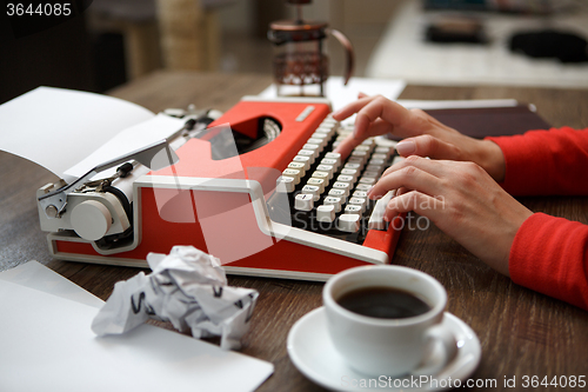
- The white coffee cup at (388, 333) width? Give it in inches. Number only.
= 3.9
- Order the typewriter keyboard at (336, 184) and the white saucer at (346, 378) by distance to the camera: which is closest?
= white saucer
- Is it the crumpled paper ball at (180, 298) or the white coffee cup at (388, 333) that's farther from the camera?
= crumpled paper ball
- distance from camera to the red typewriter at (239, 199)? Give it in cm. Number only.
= 71.5
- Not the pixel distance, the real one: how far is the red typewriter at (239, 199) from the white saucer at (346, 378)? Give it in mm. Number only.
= 207
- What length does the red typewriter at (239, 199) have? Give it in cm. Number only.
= 33.0
